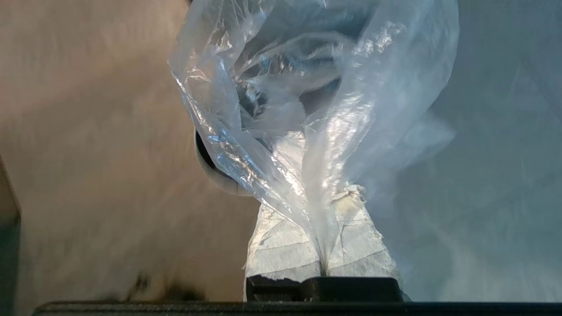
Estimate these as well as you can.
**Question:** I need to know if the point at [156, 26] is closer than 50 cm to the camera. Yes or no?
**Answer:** No.

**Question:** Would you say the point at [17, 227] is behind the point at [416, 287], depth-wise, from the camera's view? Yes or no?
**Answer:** Yes.

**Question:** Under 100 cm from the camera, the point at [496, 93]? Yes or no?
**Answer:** Yes.

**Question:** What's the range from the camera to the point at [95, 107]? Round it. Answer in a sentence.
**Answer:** The z-distance from the camera to the point at [95, 107] is 89 cm.

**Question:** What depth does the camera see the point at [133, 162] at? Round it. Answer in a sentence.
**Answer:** The camera's distance to the point at [133, 162] comes out to 85 cm.

